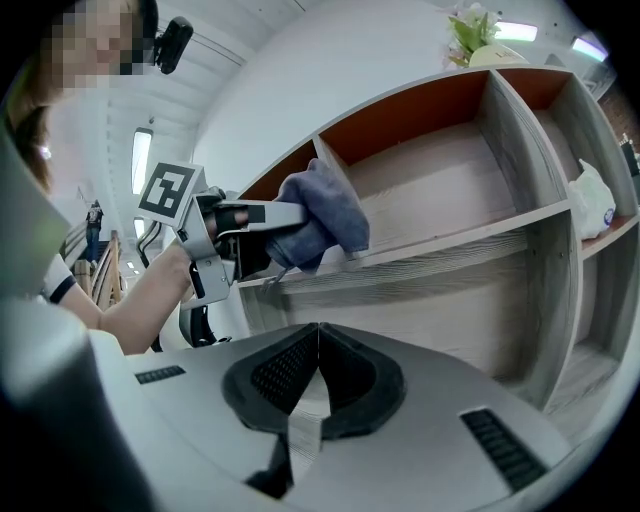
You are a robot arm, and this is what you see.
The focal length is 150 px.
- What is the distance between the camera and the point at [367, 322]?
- Approximately 307 millimetres
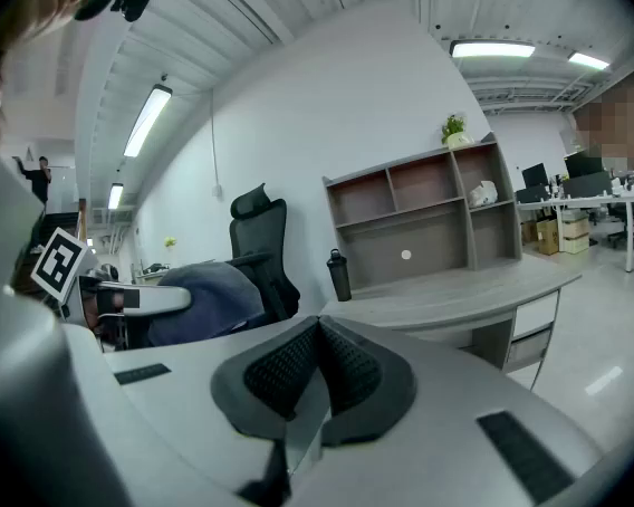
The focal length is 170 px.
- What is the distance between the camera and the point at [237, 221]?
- Approximately 1062 millimetres
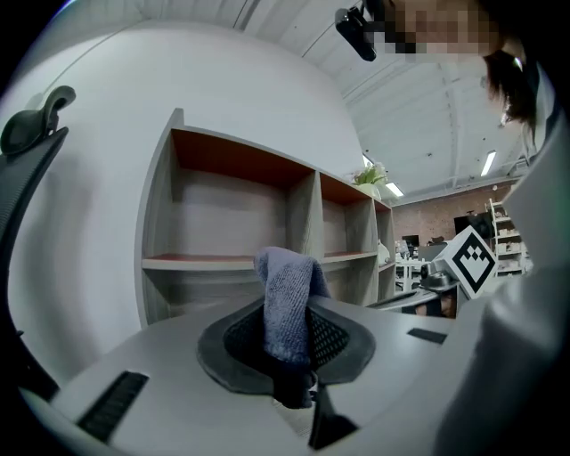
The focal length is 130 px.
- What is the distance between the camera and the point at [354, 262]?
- Approximately 500 millimetres
